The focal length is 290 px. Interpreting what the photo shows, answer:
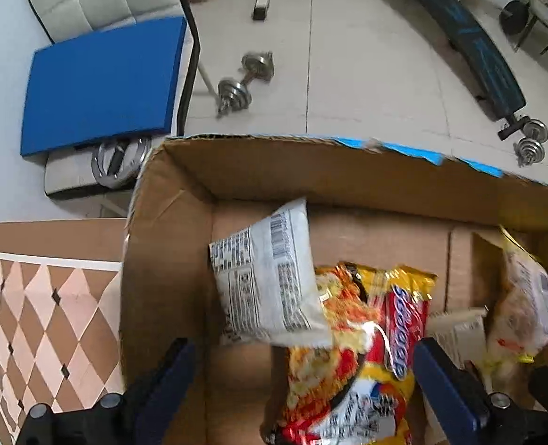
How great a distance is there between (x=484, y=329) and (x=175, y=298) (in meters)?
0.226

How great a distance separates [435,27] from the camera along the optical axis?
1151mm

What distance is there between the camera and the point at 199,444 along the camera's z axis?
173mm

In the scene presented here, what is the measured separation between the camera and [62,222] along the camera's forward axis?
24.0cm

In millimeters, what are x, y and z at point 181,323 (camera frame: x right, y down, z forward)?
(-58, 60, 163)

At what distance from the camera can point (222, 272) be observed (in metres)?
0.185

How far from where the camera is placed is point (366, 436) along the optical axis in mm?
156

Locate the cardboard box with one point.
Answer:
(179,268)

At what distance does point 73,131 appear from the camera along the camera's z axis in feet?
1.621

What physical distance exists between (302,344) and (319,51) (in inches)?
49.27

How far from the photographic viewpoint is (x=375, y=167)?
5.18 inches

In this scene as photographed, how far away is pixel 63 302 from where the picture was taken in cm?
22.6

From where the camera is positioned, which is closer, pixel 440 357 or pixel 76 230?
pixel 440 357

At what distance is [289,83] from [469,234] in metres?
1.023

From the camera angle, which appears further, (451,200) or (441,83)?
(441,83)

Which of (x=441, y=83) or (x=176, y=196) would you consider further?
(x=441, y=83)

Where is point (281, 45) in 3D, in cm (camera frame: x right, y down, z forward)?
(1.1, -78.5, 110.8)

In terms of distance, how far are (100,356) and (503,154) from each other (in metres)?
1.460
